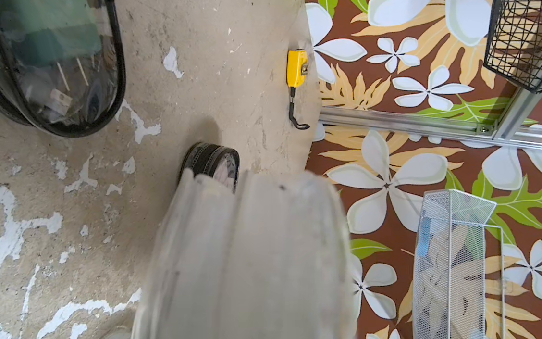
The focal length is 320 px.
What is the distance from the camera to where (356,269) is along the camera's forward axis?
2.519ft

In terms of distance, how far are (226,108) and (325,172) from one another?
53.0cm

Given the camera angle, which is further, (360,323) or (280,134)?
(360,323)

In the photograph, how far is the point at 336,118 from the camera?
2.983ft

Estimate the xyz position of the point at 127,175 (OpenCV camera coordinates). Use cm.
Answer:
(-12.1, 0.5, 25.5)

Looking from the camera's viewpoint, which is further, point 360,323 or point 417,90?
point 417,90

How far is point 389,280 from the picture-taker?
74.3cm

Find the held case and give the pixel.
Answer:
[240,306]

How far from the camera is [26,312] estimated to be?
7.51 inches

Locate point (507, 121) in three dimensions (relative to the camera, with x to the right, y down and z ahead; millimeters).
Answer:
(469, -91, 741)

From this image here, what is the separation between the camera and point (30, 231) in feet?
0.604

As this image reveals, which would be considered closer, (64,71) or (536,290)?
(64,71)

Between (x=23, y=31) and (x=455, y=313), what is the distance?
31.15 inches

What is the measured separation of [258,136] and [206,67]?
0.587ft

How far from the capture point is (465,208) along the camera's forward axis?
2.296 feet

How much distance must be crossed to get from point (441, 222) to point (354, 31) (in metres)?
0.386

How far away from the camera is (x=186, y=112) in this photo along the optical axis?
0.318 meters

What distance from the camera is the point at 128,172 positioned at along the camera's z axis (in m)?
0.256

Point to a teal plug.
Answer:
[41,15]
